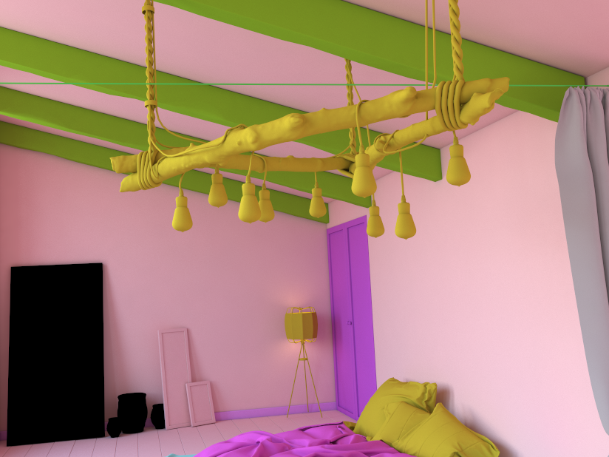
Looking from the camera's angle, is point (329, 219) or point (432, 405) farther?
point (329, 219)

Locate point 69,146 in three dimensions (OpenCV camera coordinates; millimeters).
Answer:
(-3128, -1089, 8628)

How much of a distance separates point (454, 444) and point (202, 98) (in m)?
3.44

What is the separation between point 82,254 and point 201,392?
2441 mm

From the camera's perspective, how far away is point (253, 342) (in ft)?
29.9

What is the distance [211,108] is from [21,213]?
4.27m

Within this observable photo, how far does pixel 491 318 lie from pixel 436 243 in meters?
1.09

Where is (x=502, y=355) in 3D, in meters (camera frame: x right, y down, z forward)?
(1.52, 0.98, 5.10)

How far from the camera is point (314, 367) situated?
929cm

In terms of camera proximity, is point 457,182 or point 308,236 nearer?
point 457,182

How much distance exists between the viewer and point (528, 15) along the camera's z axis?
11.6 feet

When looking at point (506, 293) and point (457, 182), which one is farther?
point (506, 293)

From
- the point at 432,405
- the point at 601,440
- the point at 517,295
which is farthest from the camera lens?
the point at 432,405

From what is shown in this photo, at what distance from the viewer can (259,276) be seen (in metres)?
9.23

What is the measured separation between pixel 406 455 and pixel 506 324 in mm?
1272

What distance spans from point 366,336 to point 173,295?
8.92ft

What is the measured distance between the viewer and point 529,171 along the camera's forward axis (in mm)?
4710

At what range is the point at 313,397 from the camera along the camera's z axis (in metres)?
9.24

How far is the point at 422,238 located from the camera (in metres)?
6.44

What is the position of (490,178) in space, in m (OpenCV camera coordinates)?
(1.46, -0.39, 5.21)

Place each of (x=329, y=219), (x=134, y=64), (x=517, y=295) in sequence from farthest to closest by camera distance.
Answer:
(x=329, y=219)
(x=134, y=64)
(x=517, y=295)

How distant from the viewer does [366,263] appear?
26.4 ft

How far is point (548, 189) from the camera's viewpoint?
450 centimetres
